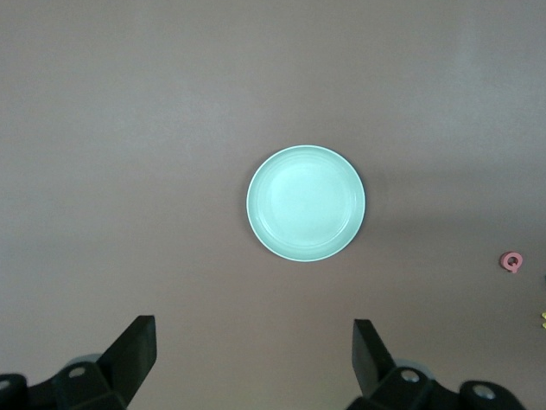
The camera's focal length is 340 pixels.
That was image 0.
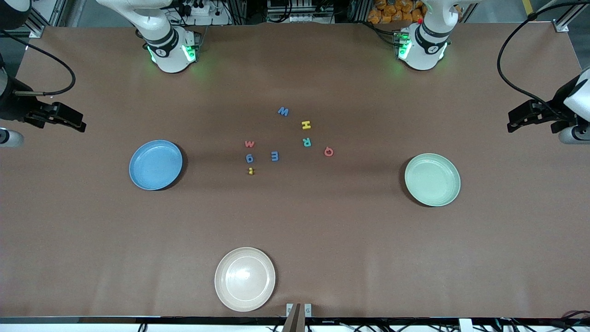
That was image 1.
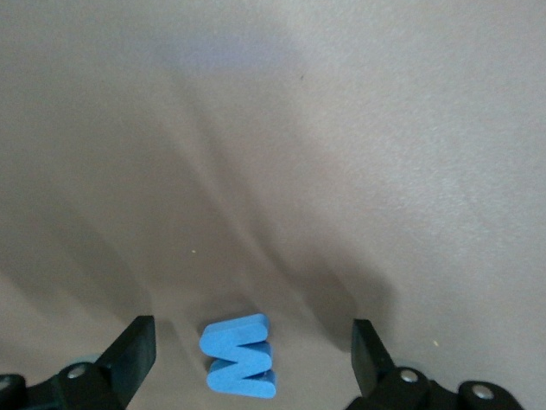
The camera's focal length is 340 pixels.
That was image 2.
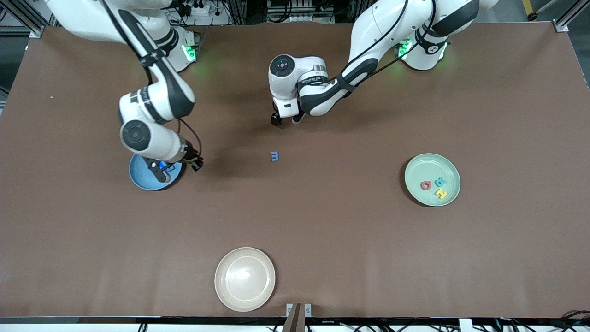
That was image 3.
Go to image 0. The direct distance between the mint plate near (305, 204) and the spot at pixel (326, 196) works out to 38 mm.
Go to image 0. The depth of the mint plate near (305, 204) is 588 mm.
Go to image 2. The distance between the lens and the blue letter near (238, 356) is 148 mm.
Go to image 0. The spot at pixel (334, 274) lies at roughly 611 mm from the camera.
